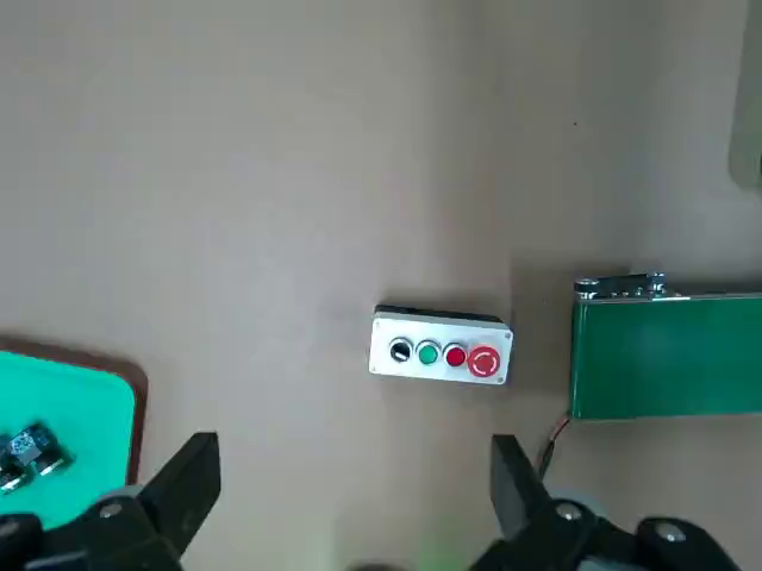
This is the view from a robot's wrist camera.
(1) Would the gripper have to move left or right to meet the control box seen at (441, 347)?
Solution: right
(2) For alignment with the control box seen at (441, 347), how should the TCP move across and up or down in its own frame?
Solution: right by 7.1 cm and down by 6.7 cm
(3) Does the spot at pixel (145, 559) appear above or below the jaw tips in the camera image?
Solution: below
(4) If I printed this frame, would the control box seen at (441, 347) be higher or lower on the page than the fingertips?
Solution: higher
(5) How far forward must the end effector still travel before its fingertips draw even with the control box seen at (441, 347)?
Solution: 39.7 cm
